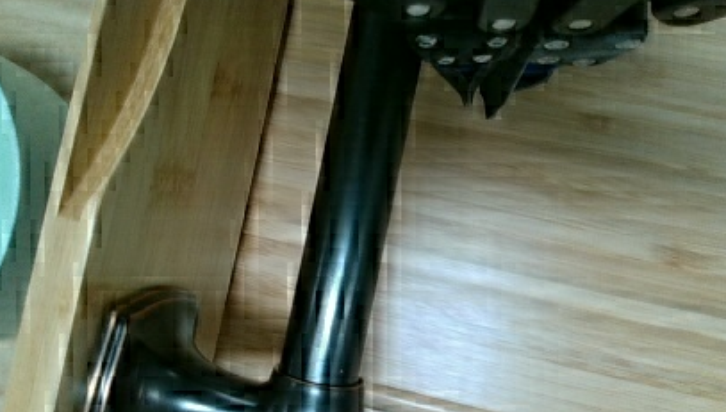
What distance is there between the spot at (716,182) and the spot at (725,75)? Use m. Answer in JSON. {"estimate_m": 0.040}
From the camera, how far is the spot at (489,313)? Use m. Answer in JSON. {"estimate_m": 0.206}
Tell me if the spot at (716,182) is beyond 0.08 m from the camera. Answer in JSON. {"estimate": true}
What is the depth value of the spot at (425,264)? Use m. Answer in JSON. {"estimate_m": 0.209}
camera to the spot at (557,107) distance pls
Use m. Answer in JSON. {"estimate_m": 0.207}
